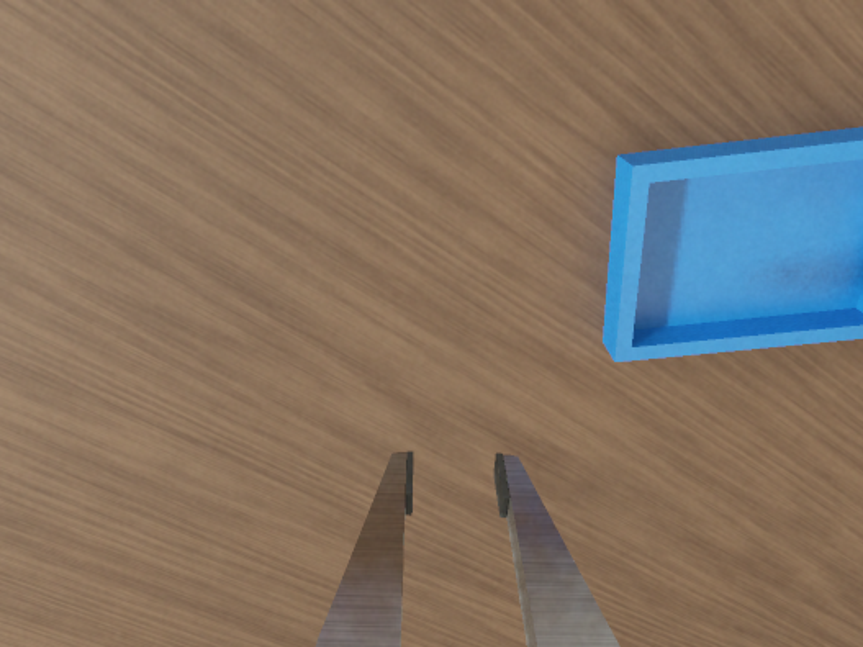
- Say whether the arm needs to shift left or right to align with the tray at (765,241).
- Right, that's it.
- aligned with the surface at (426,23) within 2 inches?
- No
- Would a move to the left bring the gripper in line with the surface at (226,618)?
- Yes
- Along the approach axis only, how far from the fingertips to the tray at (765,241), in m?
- Approximately 0.10 metres.
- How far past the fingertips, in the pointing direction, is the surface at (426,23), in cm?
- It's 10 centimetres.
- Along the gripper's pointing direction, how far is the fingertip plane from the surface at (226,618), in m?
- 0.09 metres along the approach axis.
